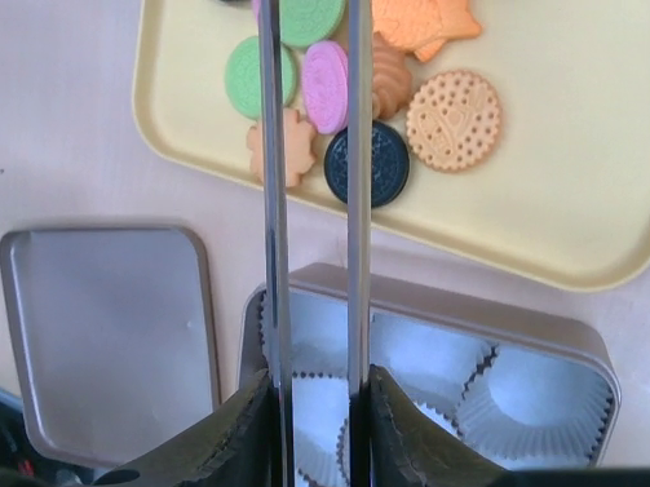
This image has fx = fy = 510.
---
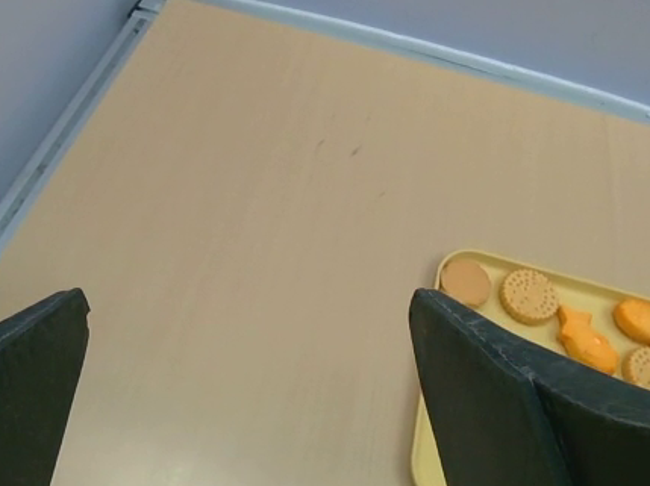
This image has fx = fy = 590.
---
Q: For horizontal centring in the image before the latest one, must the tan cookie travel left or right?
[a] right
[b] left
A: b
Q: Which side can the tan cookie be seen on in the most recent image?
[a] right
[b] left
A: a
